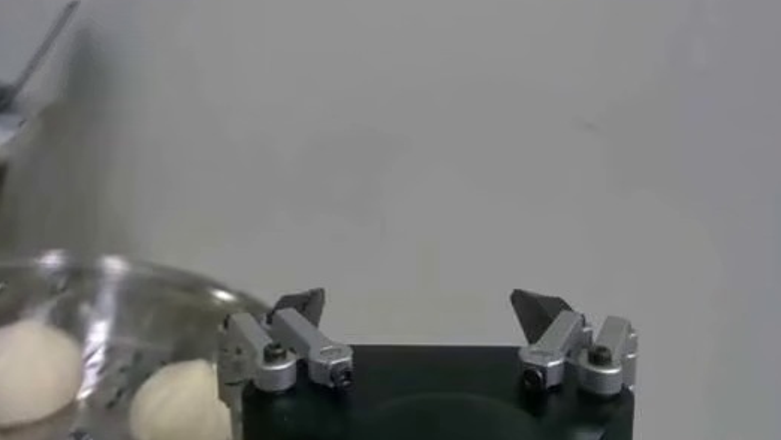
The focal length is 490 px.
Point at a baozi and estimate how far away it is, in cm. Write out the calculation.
Location: (14, 373)
Edges: (11, 324), (11, 424)
Span in the image = 424 − 324 = 100 px
True span ≈ 6.5 cm
Distance from the camera = focal length × true span / span in the image = 490 × 6.5 / 100 = 31.9 cm
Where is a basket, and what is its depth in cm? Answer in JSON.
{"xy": [144, 312], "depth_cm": 44.2}
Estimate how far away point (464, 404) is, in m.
0.139
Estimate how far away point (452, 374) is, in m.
0.154
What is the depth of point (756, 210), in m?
0.364
